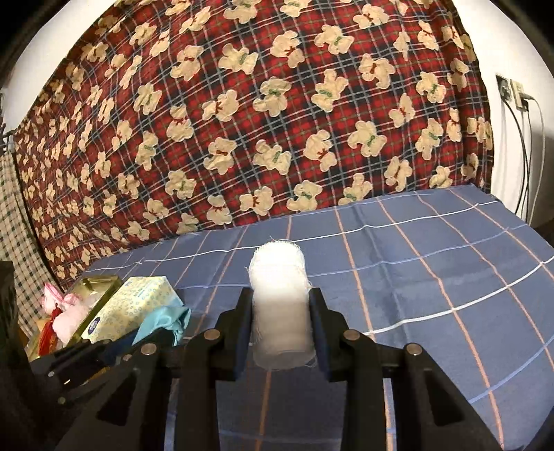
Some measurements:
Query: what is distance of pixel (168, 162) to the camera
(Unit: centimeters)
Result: 37.3 centimeters from the camera.
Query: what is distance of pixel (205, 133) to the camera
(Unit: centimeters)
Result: 34.6 centimeters from the camera.
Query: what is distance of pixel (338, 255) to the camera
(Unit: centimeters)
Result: 27.2 centimeters from the camera.
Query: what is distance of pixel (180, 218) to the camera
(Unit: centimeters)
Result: 44.7 centimeters from the camera.
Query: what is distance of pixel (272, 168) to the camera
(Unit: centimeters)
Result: 39.0 centimeters from the camera.
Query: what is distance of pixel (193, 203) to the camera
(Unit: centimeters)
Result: 42.7 centimeters from the camera.
